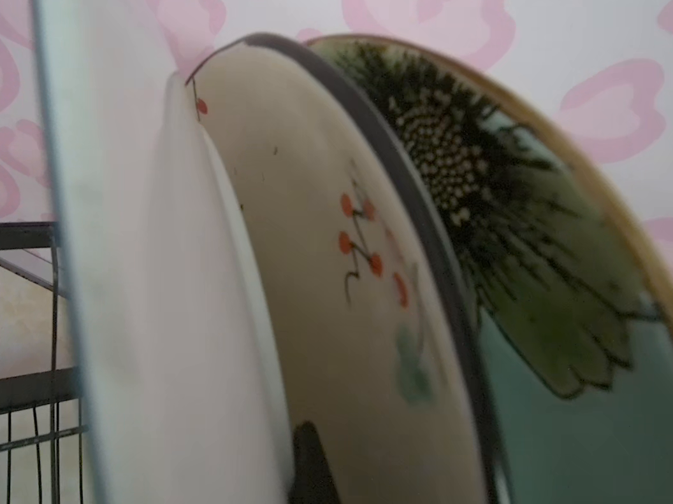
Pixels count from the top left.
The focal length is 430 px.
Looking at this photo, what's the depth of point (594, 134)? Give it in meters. About 0.288 m
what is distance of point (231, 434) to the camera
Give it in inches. About 2.7 in
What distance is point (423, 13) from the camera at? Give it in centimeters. About 25.3 cm
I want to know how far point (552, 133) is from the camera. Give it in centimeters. About 7.8 cm
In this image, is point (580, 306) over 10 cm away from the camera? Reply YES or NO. NO
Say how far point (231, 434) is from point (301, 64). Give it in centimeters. About 7.0 cm
